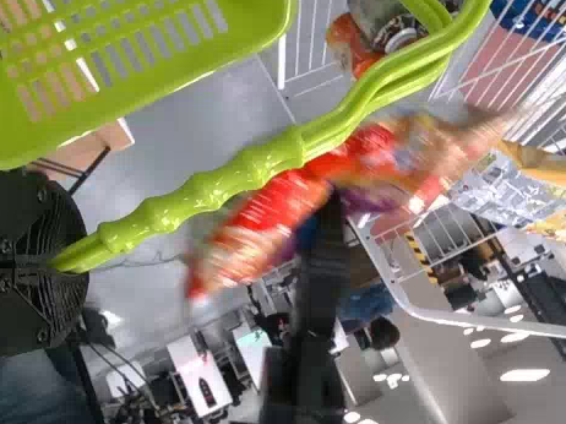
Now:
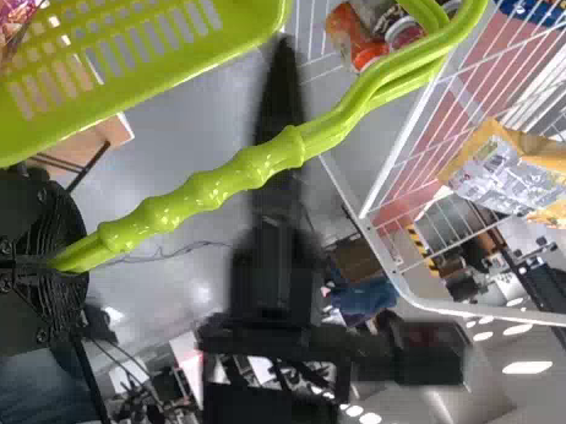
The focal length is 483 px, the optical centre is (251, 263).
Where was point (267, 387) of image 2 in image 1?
moved
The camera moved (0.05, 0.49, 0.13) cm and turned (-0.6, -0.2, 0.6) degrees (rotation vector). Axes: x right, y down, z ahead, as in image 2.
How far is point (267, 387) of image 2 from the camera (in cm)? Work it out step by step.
Same point in image 1: it moved, so can't triangulate
Depth by eye ≈ 30.6 cm
